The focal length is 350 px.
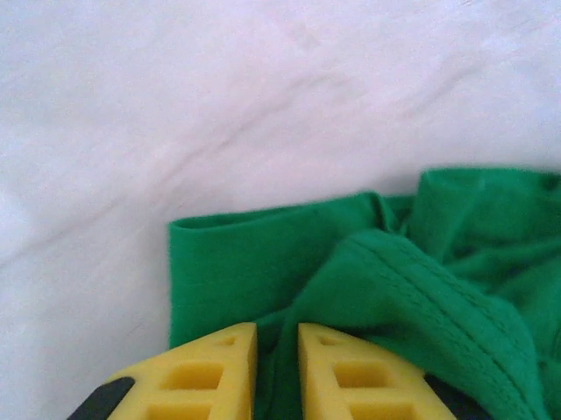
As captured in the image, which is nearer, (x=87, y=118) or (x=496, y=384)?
(x=496, y=384)

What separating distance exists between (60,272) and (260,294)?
53 millimetres

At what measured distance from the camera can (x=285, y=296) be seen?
0.10m

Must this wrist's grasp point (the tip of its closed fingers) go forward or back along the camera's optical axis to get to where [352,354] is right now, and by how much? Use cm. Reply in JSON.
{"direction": "back", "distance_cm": 2.1}

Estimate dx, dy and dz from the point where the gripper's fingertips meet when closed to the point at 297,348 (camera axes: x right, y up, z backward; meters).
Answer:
(0.005, 0.000, 0.004)

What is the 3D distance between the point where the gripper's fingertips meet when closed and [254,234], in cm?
3.0

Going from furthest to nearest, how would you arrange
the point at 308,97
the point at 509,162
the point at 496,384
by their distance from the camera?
the point at 509,162, the point at 308,97, the point at 496,384

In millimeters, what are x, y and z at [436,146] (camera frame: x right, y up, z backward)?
(57, 23, -121)

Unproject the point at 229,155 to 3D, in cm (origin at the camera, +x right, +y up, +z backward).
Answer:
(-1.4, 1.7, -10.2)

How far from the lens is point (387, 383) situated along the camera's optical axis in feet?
0.21

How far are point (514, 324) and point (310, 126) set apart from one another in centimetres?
7.4

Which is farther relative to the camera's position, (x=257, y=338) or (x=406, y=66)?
(x=406, y=66)

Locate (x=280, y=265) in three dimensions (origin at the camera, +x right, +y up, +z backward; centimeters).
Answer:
(0.1, -1.5, -9.7)

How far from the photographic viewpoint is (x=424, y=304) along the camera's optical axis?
7.0 centimetres

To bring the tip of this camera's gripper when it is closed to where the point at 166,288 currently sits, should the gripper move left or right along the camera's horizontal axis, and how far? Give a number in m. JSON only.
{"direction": "left", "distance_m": 0.031}

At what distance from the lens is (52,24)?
0.09 meters

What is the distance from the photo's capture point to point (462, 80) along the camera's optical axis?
0.12 meters

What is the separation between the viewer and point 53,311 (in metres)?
0.09

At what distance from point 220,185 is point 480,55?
0.359ft

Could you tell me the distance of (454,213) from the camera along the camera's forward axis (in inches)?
4.14

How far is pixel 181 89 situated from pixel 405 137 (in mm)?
75

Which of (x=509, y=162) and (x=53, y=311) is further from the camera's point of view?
(x=509, y=162)

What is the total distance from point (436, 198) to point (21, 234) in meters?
0.12

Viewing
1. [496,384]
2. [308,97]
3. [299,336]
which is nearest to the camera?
[496,384]

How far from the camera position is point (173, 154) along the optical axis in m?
0.10

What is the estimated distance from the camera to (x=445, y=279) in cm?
7.5

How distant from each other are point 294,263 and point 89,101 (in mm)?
72
